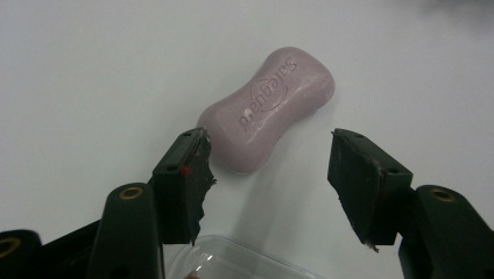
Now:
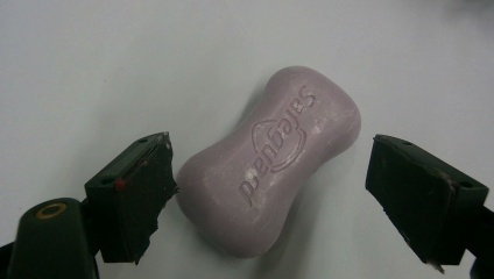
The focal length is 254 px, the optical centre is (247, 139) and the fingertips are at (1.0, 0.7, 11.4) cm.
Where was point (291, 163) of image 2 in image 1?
[276, 106]
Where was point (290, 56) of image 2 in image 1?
[288, 40]
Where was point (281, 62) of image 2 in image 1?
[279, 44]
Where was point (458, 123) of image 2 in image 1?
[421, 94]
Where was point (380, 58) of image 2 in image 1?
[360, 44]
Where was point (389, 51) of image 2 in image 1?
[369, 39]
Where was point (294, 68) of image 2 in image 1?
[286, 47]
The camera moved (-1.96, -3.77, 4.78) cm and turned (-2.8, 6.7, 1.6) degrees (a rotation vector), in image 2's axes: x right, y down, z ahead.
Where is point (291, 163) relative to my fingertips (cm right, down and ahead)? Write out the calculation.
In image 1: (276, 106)
Lens distortion: small
With the camera's turn undone = (276, 106) rotated by (2.8, -6.7, -1.6) degrees = (245, 93)
Parallax in y = 93 − 163 = -70 px
Pixels from centre = 93 − 139 = -46 px
Depth = (focal length × move down − pixels from centre × move ahead) / parallax = (254 × (-3.77) − (-46) × 4.78) / (-70) = (-957.58 − (-219.88)) / (-70) = -737.7 / (-70) = 10.5 cm
Right of the camera = (x − centre x) × depth / focal length = (291 − 247) × 10.5 / 254 = 1.8 cm
Down from the camera = (y − centre y) × depth / focal length = (163 − 139) × 10.5 / 254 = 1.0 cm
From the fingertips = (right, down, depth) − fingertips = (1.8, 1.0, 10.5) − (1.0, 0.7, 11.4) = (0.8, 0.3, -0.9) cm
Between the fingers? yes
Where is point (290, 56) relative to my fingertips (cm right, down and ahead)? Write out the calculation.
In image 1: (288, 40)
Lens distortion: small
With the camera's turn undone = (288, 40) rotated by (2.8, -6.7, -1.6) degrees = (256, 26)
Parallax in x = 256 − 290 = -34 px
Pixels from centre = 256 − 247 = 9 px
Depth = (focal length × move right − pixels from centre × move ahead) / parallax = (254 × (-1.96) − 9 × 4.78) / (-34) = (-497.84 − 43.02) / (-34) = -540.86 / (-34) = 15.9 cm
Right of the camera = (x − centre x) × depth / focal length = (290 − 247) × 15.9 / 254 = 2.7 cm
Down from the camera = (y − centre y) × depth / focal length = (56 − 139) × 15.9 / 254 = -5.2 cm
From the fingertips = (right, down, depth) − fingertips = (2.7, -5.2, 15.9) − (1.0, 0.7, 11.4) = (1.7, -5.9, 4.5) cm
Between the fingers? no
